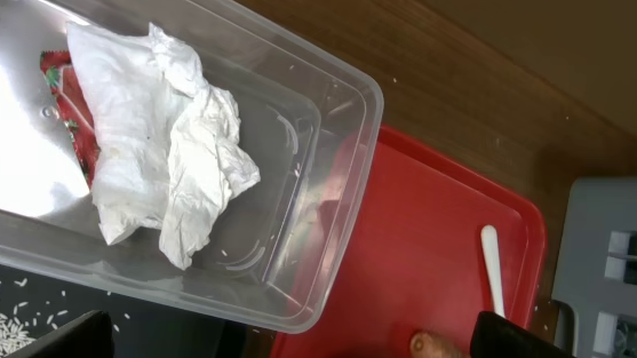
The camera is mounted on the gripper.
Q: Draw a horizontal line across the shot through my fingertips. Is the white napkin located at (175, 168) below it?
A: no
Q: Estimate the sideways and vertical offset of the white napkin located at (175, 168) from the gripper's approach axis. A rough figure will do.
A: left by 9 cm; down by 3 cm
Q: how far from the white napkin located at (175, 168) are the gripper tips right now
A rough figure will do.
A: 22 cm
